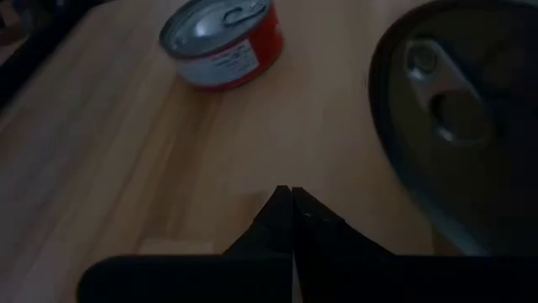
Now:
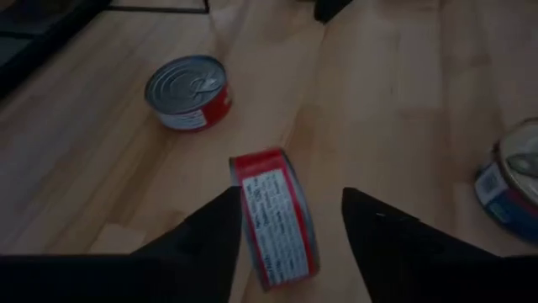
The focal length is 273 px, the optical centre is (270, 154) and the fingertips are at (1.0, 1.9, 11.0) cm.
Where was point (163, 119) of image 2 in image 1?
[193, 78]
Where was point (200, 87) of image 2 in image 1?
[237, 17]
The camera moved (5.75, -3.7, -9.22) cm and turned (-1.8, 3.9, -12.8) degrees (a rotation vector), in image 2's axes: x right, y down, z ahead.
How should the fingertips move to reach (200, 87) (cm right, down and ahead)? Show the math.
Match in image 1: (237, 17)
Lens distortion: small
Corrected for the turn = (237, 17) rotated by (1.8, -3.9, 12.8) degrees = (250, -1)
Shift in y = -1 - 87 = -88 px
Pixels from centre = -1 - 154 = -155 px
Depth = (focal length * move down - pixels from centre * move ahead) / shift = (273 * (-3.7) - (-155) * (-9.22)) / (-88) = (-1010.1 - 1429.1) / (-88) = -2439.2 / (-88) = 27.7 cm
Right of the camera = (x - centre x) * depth / focal length = (200 - 270) * 27.7 / 273 = -7.1 cm
Down from the camera = (y - centre y) * depth / focal length = (87 - 154) * 27.7 / 273 = -6.8 cm
Offset = (right, down, depth) - fingertips = (-7.1, -6.8, 27.7) - (1.0, 1.9, 11.0) = (-8.1, -8.7, 16.7) cm
Is that point where the fingertips would close? no
